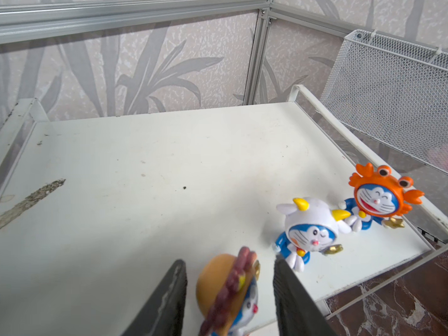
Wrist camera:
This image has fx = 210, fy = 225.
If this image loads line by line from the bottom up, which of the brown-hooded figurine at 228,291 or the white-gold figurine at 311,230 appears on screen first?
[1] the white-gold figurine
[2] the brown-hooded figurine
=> 2
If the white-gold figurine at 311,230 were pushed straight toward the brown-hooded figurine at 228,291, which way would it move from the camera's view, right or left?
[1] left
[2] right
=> 1
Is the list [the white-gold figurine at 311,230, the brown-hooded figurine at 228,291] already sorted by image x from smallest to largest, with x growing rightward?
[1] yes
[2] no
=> 2
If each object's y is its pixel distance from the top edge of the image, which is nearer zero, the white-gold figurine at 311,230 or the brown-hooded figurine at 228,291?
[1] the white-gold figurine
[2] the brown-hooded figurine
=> 1
